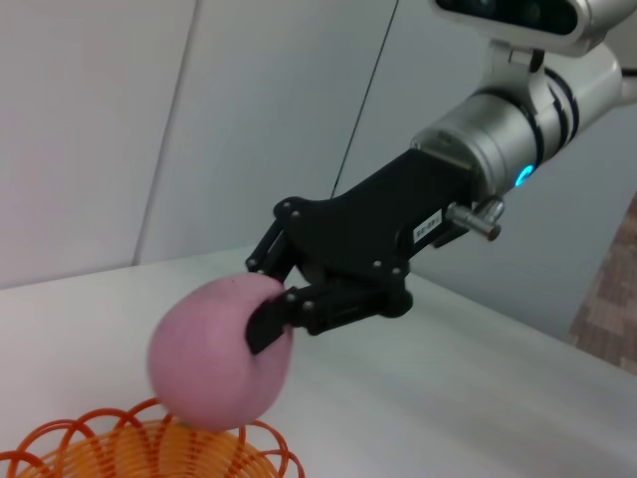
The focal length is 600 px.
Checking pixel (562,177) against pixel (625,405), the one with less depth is pixel (625,405).
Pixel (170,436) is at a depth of 0.32m.
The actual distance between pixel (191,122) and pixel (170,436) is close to 0.35m.
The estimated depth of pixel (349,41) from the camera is 0.79m.
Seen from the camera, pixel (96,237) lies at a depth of 0.54m.
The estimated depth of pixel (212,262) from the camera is 0.67m.
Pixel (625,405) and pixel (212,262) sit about 0.47m from each other.
